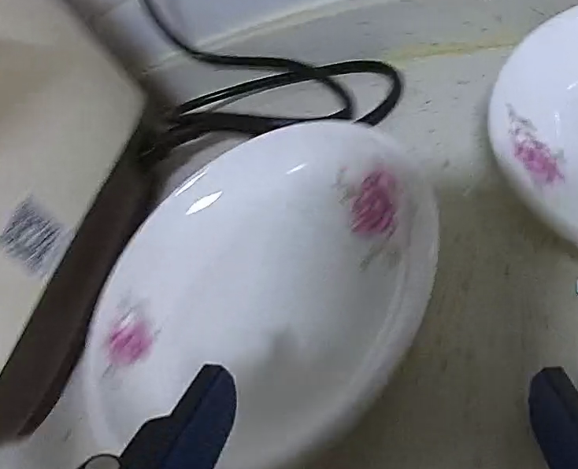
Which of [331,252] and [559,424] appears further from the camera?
[331,252]

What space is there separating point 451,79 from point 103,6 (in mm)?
270

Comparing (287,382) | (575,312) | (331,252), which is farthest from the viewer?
(331,252)

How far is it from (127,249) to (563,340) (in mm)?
170

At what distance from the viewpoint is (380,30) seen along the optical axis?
242 mm

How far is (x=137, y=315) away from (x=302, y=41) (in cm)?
18.0

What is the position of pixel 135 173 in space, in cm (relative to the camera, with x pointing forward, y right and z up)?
(26.3, -8.6, 3.4)

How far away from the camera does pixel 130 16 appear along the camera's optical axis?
31.8 centimetres

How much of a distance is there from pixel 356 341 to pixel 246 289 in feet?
0.167

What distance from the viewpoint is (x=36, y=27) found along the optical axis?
203 mm

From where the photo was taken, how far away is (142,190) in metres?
0.261

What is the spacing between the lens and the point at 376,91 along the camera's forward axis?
207 mm

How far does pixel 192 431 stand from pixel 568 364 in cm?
8.6

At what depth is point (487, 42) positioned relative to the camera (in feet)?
0.638

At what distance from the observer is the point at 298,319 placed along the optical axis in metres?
0.150

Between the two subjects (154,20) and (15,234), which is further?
(154,20)

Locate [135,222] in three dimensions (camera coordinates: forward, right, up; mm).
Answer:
(249, -81, 7)

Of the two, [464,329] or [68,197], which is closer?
[464,329]

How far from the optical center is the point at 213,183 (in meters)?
0.202

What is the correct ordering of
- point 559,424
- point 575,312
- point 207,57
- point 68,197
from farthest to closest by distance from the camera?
point 207,57, point 68,197, point 575,312, point 559,424

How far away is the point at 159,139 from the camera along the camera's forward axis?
0.895ft

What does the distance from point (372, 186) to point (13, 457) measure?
7.99 inches

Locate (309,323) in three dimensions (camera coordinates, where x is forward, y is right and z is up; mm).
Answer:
(147, 6, -27)
